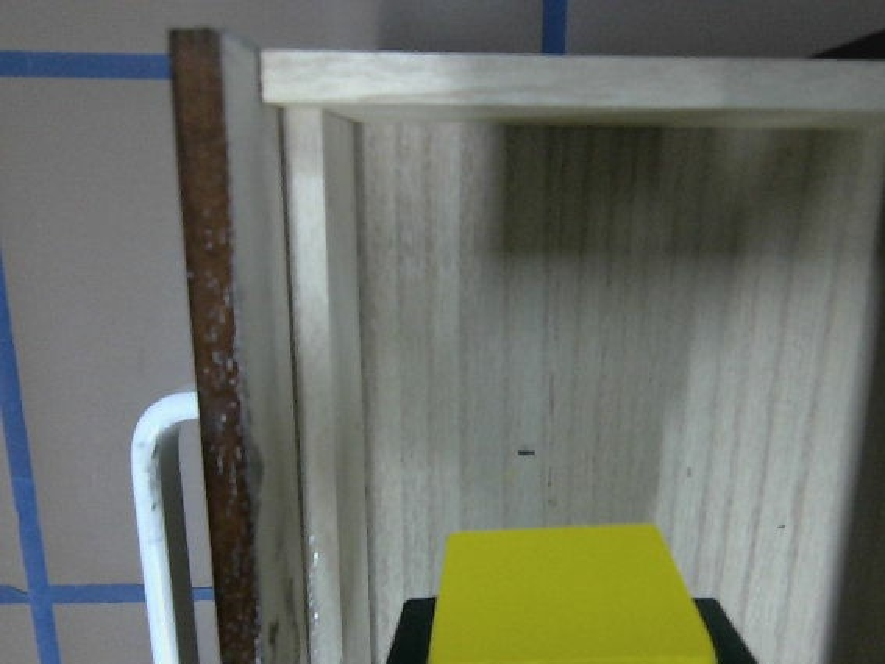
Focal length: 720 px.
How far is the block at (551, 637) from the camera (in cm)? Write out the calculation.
True size ~ 5.0 cm
Edge pixels: (431, 637), (710, 637)
Size in pixels = 710 - 431 = 279 px
Depth = focal length * true size / size in pixels = 720 * 5.0 / 279 = 12.9 cm
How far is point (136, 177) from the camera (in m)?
0.306
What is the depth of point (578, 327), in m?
0.218
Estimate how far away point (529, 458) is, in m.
0.228
